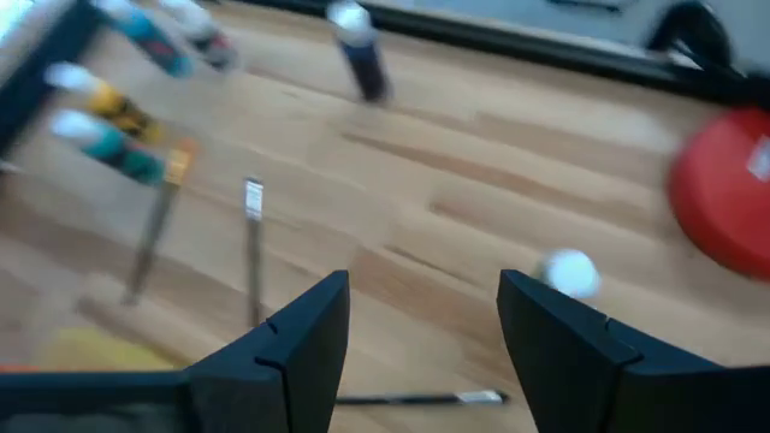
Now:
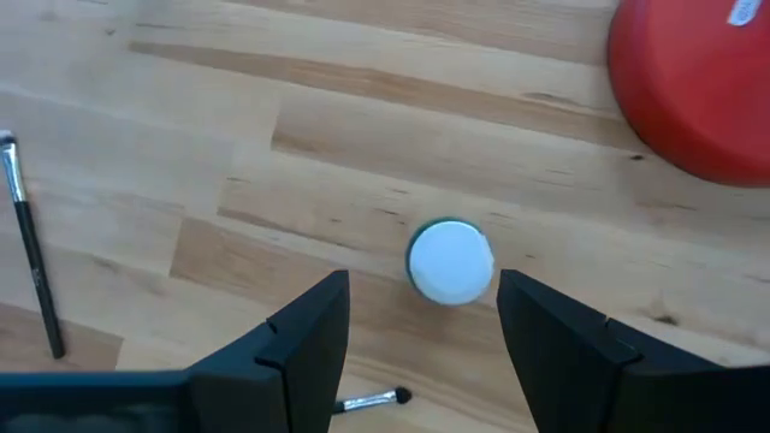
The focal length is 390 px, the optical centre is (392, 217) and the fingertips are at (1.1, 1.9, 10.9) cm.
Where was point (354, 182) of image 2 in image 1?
[485, 241]
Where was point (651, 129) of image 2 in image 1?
[699, 235]
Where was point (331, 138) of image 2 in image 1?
[471, 211]
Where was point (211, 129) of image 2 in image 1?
[387, 192]
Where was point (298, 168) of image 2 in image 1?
[445, 226]
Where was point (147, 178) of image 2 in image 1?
[338, 217]
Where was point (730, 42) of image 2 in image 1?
[752, 186]
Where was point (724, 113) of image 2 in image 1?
[752, 230]
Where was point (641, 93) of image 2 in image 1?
[691, 209]
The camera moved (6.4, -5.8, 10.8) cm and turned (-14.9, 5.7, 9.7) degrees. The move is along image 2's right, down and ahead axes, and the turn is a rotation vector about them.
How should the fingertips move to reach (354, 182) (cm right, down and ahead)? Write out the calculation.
Same point in image 1: (485, 241)
Lens distortion: small
With the camera's turn undone = (485, 241) rotated by (14.9, -5.7, -9.7) degrees = (440, 126)
Shift in x = 440 - 354 = 86 px
Pixels from centre = 440 - 392 = 48 px
Depth = (focal length × move right - pixels from centre × move ahead) / shift = (390 × 6.4 - 48 × 10.8) / 86 = (2496 - 518.4) / 86 = 1977.6 / 86 = 23.0 cm
Right of the camera = (x - centre x) × depth / focal length = (354 - 392) × 23.0 / 390 = -2.2 cm
Down from the camera = (y - centre y) × depth / focal length = (182 - 217) × 23.0 / 390 = -2.1 cm
From the fingertips = (right, down, depth) - fingertips = (-2.2, -2.1, 23.0) - (1.1, 1.9, 10.9) = (-3.3, -4.0, 12.1) cm
Is that point where the fingertips would close? no
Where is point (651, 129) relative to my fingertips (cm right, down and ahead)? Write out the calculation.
Same point in image 1: (699, 235)
Lens distortion: small
With the camera's turn undone = (699, 235) rotated by (14.9, -5.7, -9.7) degrees = (641, 87)
Shift in y = 87 - 129 = -42 px
Pixels from centre = 87 - 217 = -130 px
Depth = (focal length × move down - pixels from centre × move ahead) / shift = (390 × (-5.8) - (-130) × 10.8) / (-42) = (-2262 - (-1404)) / (-42) = -858 / (-42) = 20.4 cm
Right of the camera ≈ 13.7 cm
Down from the camera ≈ -4.7 cm
From the fingertips = (right, down, depth) - fingertips = (13.7, -4.7, 20.4) - (1.1, 1.9, 10.9) = (12.6, -6.6, 9.5) cm
Is that point where the fingertips would close? no
